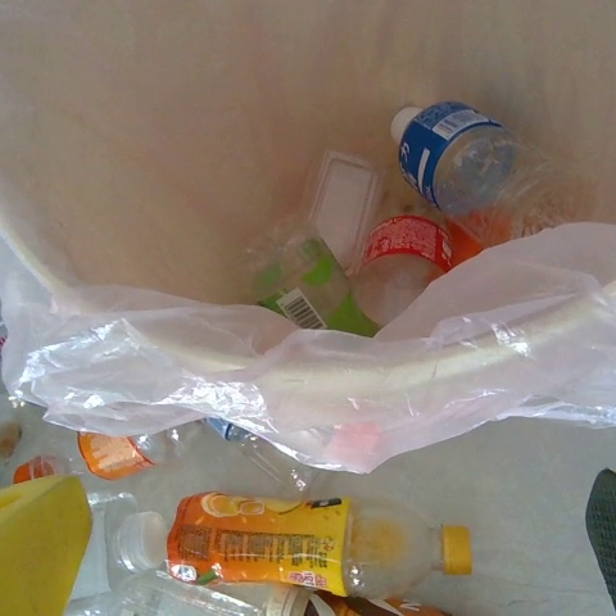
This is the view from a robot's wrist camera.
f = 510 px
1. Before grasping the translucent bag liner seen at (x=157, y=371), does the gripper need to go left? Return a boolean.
True
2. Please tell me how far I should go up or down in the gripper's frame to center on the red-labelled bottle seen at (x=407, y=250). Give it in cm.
Down by 3.0cm
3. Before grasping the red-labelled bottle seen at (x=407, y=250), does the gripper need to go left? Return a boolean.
False
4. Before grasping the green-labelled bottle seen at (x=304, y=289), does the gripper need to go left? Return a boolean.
True
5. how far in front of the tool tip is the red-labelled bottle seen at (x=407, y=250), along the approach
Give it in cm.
22.2cm
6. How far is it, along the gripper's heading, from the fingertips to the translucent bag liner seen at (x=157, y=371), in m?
0.032m
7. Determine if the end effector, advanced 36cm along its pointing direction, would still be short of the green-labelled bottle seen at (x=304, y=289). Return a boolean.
False
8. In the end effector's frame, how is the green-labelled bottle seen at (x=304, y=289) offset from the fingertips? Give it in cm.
Left by 1.9cm, down by 5.6cm and forward by 22.1cm
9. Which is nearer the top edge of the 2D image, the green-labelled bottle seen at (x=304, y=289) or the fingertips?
The green-labelled bottle seen at (x=304, y=289)
